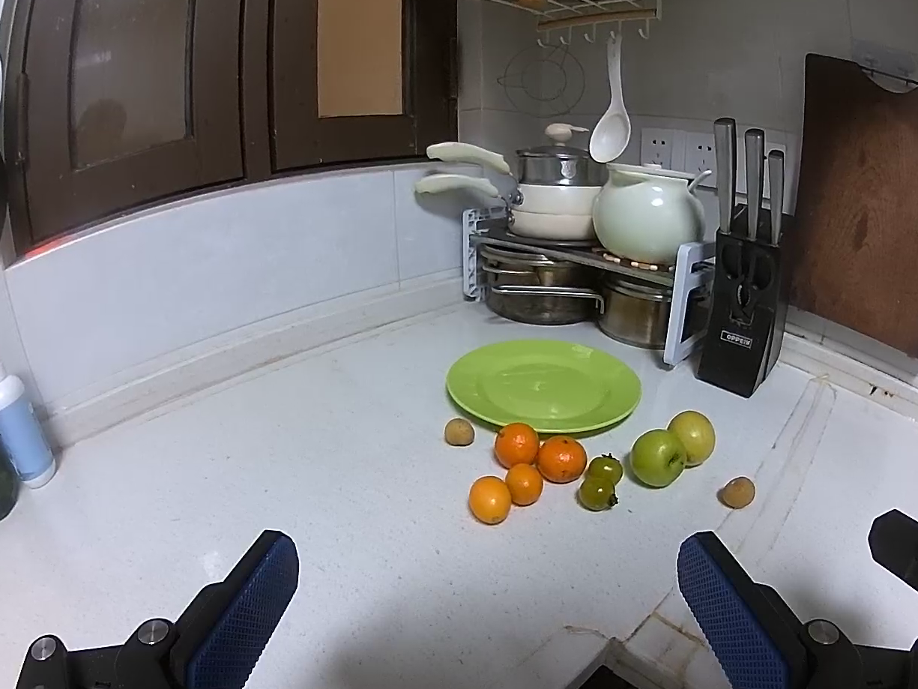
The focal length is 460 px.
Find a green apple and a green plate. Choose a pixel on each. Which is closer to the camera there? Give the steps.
Green apple: at (656, 457), depth ≈ 36.6 cm
Green plate: at (544, 387), depth ≈ 53.5 cm
Compare the depths: 36.6 < 53.5
Closer: green apple
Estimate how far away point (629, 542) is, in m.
0.332
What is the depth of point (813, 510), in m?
0.343
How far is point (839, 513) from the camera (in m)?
0.335
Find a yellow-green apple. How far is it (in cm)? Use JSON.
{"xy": [692, 436], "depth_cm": 38.9}
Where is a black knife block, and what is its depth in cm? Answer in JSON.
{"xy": [745, 315], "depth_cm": 49.4}
